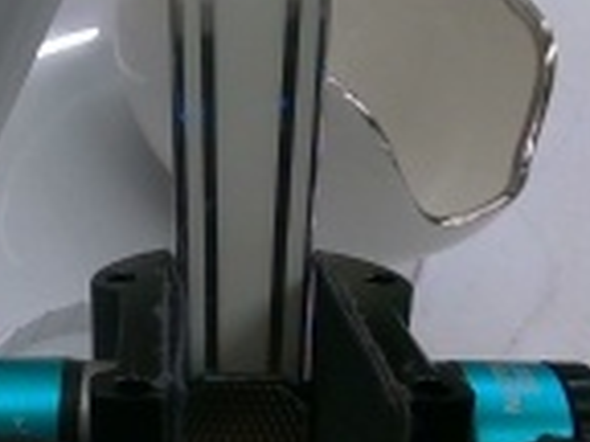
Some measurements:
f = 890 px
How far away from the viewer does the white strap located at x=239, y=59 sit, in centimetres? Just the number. 8.0
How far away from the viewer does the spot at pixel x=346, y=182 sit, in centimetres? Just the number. 21.9
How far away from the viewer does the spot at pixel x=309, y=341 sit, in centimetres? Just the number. 9.3
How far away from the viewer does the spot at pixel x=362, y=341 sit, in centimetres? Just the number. 8.4
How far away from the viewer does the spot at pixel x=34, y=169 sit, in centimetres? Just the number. 24.5
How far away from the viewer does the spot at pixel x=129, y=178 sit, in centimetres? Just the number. 26.3
